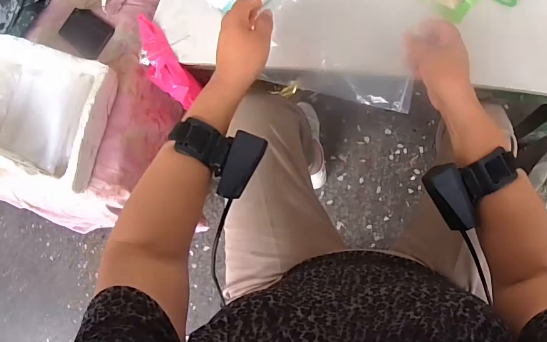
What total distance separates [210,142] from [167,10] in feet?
1.035

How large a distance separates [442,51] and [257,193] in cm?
29.2

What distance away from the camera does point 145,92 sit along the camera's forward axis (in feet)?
2.203

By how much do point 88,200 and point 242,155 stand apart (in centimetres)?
36.6

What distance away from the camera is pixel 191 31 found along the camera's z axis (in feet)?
1.774

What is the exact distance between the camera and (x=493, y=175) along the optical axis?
32.5 cm

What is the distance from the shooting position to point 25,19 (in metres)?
0.689

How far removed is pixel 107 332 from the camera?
230 mm

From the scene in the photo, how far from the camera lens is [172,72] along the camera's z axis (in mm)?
545

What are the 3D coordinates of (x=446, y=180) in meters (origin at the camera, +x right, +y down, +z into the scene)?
(0.164, 0.011, 0.340)

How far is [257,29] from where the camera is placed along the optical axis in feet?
1.321

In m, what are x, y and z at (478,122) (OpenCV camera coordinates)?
(0.199, -0.045, 0.335)

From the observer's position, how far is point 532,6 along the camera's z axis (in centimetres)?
44.0

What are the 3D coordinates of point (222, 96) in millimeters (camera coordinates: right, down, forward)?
(-53, -75, 389)

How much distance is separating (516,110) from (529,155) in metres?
0.126

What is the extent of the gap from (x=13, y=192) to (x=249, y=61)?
0.618 m

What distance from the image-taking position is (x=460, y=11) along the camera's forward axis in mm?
448
